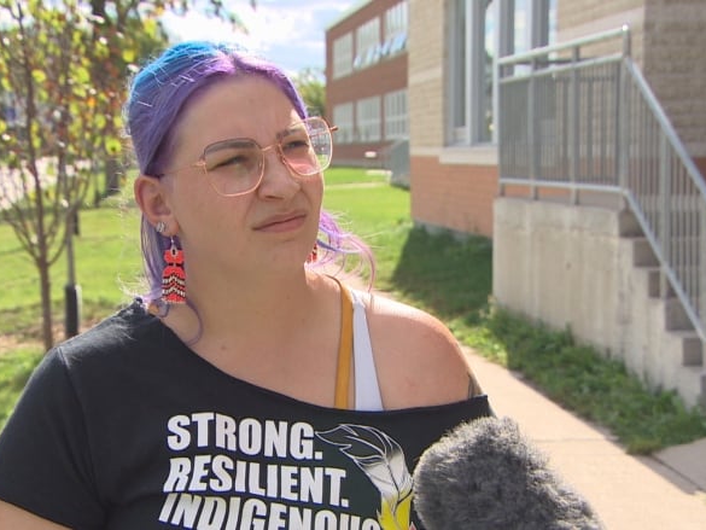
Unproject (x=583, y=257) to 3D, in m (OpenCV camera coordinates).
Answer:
(1.68, -0.05, 7.90)

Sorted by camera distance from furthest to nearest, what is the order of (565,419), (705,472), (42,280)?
(42,280)
(565,419)
(705,472)

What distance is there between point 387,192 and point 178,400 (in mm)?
27043

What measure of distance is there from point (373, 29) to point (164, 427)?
47.1 metres

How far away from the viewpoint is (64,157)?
7375 millimetres

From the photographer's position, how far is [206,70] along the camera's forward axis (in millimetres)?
1838

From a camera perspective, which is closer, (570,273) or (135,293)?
(135,293)

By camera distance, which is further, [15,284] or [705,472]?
[15,284]

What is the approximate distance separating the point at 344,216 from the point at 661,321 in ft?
14.9

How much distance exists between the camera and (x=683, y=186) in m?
6.45

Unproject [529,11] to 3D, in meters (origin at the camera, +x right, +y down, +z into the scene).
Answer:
(1.85, -2.66, 11.41)

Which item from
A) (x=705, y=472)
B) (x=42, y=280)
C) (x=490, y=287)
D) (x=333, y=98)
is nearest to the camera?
(x=705, y=472)

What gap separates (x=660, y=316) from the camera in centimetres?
656

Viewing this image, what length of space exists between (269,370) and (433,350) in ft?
0.98

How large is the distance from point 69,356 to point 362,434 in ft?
1.70

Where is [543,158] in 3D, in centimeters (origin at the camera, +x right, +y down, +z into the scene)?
(157, -88, 896)

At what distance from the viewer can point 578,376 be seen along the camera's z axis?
724 centimetres

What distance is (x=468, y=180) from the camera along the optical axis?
13905 millimetres

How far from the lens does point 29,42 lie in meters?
7.21

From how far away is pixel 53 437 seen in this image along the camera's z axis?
1771mm

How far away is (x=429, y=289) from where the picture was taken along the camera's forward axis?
37.7ft

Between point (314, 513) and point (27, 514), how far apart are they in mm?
460

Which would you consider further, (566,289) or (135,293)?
(566,289)
